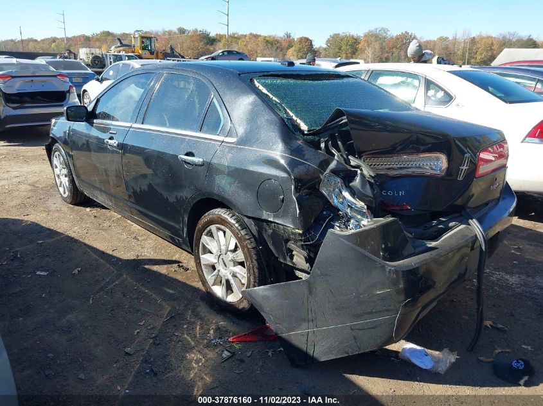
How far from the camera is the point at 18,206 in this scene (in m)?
5.46

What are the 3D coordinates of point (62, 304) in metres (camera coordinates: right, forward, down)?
(-1.57, 3.31, 0.77)

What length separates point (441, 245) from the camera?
94.3 inches

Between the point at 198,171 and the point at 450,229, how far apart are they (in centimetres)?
170

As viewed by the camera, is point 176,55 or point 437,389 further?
point 176,55

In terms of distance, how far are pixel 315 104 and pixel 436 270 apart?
4.77 feet

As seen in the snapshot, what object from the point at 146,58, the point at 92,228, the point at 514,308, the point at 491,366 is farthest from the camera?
the point at 146,58

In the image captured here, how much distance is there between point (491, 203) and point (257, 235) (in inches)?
67.0

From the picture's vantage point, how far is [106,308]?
10.7ft

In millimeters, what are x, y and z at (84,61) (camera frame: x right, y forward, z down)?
(-17469, 41156, -13267)

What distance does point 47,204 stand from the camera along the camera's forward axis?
18.1ft

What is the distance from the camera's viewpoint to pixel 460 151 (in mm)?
2646

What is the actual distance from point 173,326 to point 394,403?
59.8 inches

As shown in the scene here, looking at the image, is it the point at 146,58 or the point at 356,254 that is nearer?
the point at 356,254

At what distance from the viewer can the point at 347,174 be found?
8.40 feet

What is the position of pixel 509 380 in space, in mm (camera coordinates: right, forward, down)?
(1403, 2592, 1043)

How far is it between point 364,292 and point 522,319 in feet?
5.63

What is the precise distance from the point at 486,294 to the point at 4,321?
3.64m

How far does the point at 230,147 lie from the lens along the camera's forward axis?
2.95 m

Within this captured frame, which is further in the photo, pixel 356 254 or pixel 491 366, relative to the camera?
pixel 491 366

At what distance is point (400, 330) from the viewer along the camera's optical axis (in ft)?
7.47

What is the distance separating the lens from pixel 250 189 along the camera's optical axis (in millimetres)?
2768

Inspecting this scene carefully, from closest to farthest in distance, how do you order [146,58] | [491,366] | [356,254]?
[356,254] → [491,366] → [146,58]
